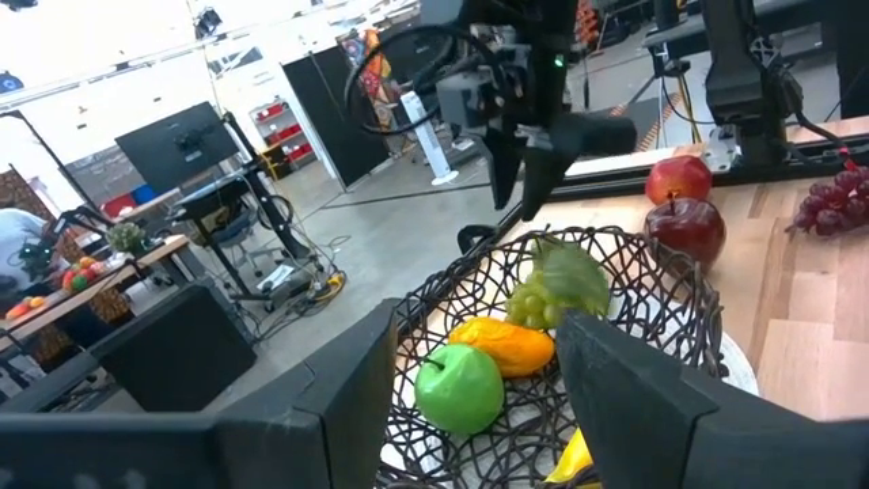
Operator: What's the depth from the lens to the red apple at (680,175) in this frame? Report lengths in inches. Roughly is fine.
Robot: 22 inches.
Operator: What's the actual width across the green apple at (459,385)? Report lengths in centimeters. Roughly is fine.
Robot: 8 centimeters.
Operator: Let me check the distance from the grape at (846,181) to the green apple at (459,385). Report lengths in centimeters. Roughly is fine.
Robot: 45 centimeters.
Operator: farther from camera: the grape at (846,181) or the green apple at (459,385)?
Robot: The grape.
